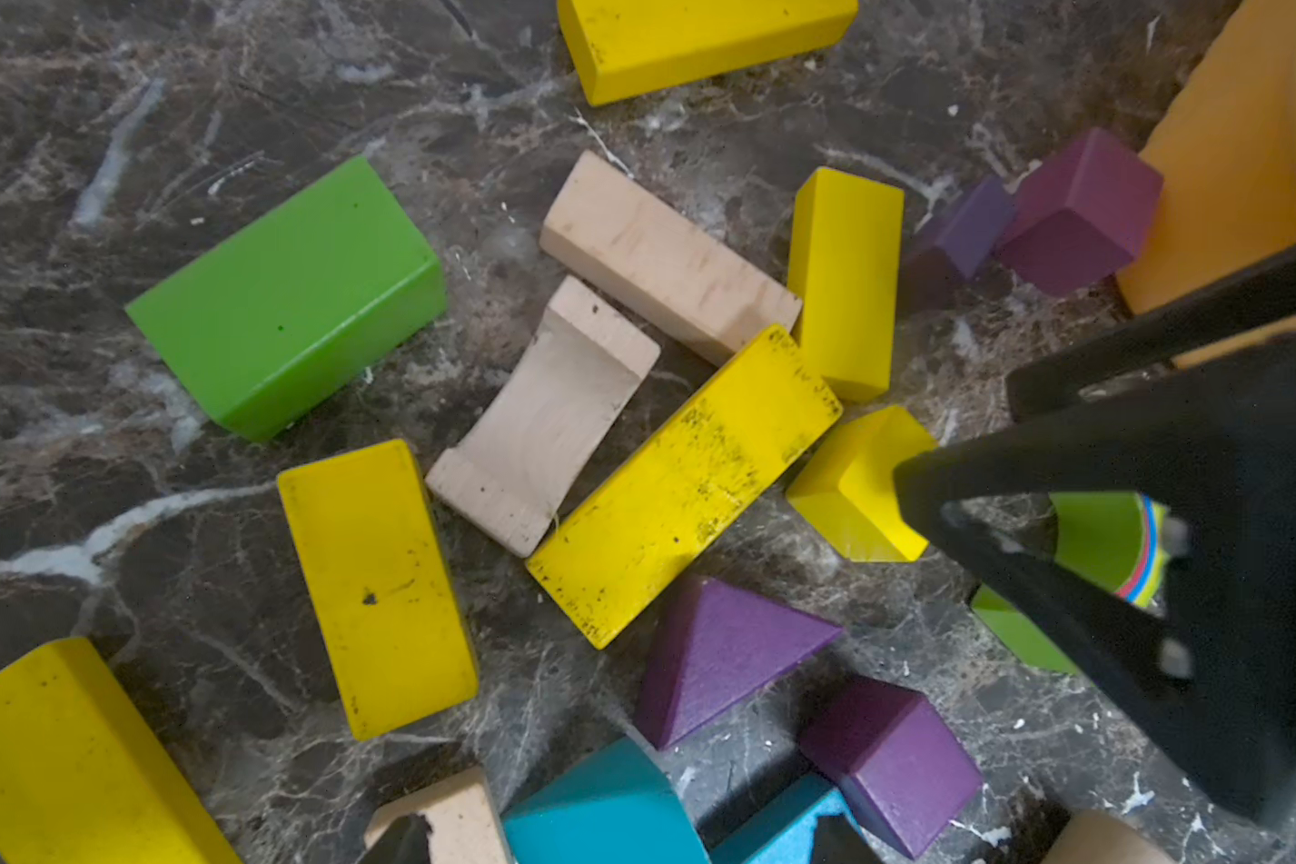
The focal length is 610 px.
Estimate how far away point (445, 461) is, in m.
0.14
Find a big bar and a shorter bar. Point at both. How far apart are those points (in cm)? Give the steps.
Big bar: at (93, 829), depth ~ 13.2 cm
Shorter bar: at (377, 583), depth ~ 13.5 cm
Difference in the image plane ~ 7.8 cm
Depth difference = 13.5 - 13.2 = 0.3 cm
Total distance = sqrt(difference in the image plane**2 + depth difference**2) = sqrt(7.8**2 + 0.3**2) = 7.8 cm
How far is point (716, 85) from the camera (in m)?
0.20
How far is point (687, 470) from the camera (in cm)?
16.0
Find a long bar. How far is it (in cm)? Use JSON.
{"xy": [683, 483], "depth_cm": 16.0}
